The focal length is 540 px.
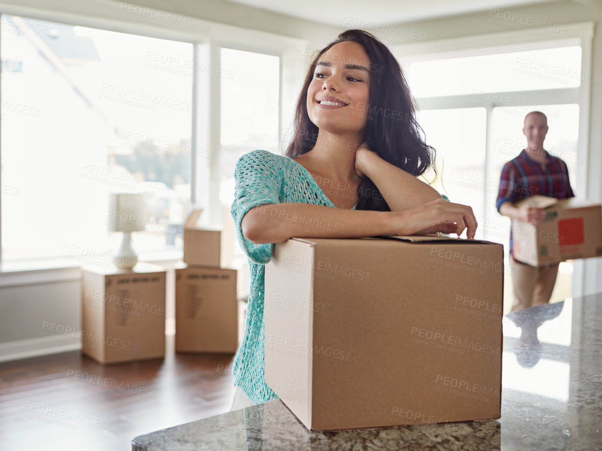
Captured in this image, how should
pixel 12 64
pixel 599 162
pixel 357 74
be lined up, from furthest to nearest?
pixel 599 162, pixel 12 64, pixel 357 74

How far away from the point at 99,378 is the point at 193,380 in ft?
1.79

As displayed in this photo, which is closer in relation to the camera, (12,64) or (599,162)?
(12,64)

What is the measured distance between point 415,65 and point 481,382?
507 cm

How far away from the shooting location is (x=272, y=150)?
5.01 meters

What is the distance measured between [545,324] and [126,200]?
292cm

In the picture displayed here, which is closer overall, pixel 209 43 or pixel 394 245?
pixel 394 245

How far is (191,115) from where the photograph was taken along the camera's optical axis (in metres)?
4.55

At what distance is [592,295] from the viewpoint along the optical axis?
1809 millimetres

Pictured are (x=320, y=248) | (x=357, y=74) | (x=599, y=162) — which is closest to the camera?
(x=320, y=248)

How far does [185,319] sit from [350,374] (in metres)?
3.26

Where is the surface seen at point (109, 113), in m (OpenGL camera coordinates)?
(-1.46, 0.86, -4.13)

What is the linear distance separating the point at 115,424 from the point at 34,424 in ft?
1.25

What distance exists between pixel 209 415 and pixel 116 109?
257cm

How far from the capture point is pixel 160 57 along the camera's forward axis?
4.31 meters

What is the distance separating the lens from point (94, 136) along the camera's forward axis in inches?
160

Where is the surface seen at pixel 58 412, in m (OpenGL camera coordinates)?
(-1.19, -0.91, -2.65)

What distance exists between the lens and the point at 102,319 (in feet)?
11.2

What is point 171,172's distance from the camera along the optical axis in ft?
14.7

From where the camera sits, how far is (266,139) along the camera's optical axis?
5031mm

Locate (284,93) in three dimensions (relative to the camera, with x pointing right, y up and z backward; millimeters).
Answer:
(-155, 1246, -5102)

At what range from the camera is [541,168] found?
3.47 meters

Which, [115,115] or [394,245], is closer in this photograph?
[394,245]
